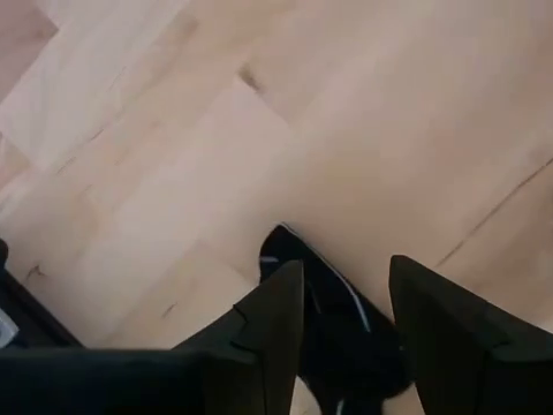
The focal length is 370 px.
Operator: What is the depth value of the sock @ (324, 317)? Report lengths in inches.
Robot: 8.1in
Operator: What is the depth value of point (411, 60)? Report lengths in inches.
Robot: 7.9in
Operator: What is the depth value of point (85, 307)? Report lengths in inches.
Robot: 9.3in
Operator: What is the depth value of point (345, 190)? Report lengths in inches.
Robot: 8.3in
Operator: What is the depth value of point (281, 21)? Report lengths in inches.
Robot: 8.2in
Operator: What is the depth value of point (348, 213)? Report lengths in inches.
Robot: 8.4in
